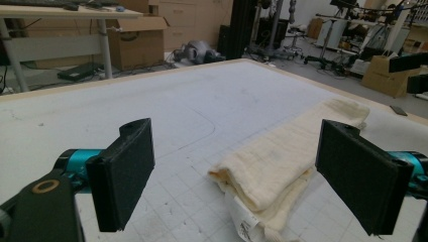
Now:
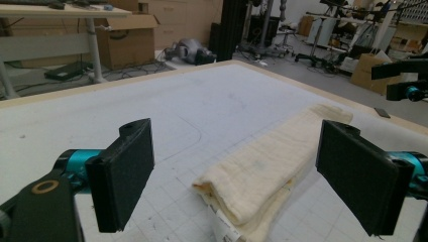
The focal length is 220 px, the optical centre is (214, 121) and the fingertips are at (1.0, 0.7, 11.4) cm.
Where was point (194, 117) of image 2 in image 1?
[207, 110]
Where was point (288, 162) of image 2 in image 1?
[304, 153]
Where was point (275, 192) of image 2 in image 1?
[292, 181]
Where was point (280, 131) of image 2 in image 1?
[294, 124]
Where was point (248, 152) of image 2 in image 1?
[264, 143]
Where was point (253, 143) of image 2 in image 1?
[268, 135]
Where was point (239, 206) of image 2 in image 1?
[257, 193]
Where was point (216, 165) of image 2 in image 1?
[232, 154]
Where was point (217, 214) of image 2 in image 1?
[235, 200]
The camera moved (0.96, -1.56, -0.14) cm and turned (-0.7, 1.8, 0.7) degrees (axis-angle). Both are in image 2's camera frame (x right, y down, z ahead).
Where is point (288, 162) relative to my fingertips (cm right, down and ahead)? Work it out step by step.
Match in image 1: (304, 153)
Lens distortion: small
Corrected for the turn = (304, 153) rotated by (0.7, -1.8, -0.7) degrees = (296, 149)
Shift in y = 149 - 162 = -13 px
Pixels from centre = 149 - 121 = 28 px
Depth = (focal length × move down - pixels from centre × move ahead) / shift = (220 × (-1.56) - 28 × (-0.14)) / (-13) = (-343.2 - (-3.92)) / (-13) = -339.28 / (-13) = 26.1 cm
Right of the camera = (x - centre x) × depth / focal length = (288 - 214) × 26.1 / 220 = 8.8 cm
Down from the camera = (y - centre y) × depth / focal length = (162 - 121) × 26.1 / 220 = 4.9 cm
Offset = (right, down, depth) - fingertips = (8.8, 4.9, 26.1) - (1.0, 0.7, 11.4) = (7.8, 4.2, 14.7) cm
Is that point where the fingertips would close? no
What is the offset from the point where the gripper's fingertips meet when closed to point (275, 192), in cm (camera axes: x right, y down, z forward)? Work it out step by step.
Match in image 1: (292, 181)
Lens distortion: small
Corrected for the turn = (292, 181) rotated by (0.7, -1.8, -0.7) degrees = (285, 177)
Shift in y = 177 - 192 = -15 px
Pixels from centre = 177 - 121 = 56 px
Depth = (focal length × move down - pixels from centre × move ahead) / shift = (220 × (-1.56) - 56 × (-0.14)) / (-15) = (-343.2 - (-7.84)) / (-15) = -335.36 / (-15) = 22.4 cm
Right of the camera = (x - centre x) × depth / focal length = (275 - 214) × 22.4 / 220 = 6.2 cm
Down from the camera = (y - centre y) × depth / focal length = (192 - 121) × 22.4 / 220 = 7.2 cm
Offset = (right, down, depth) - fingertips = (6.2, 7.2, 22.4) - (1.0, 0.7, 11.4) = (5.2, 6.5, 11.0) cm
Is that point where the fingertips would close? no
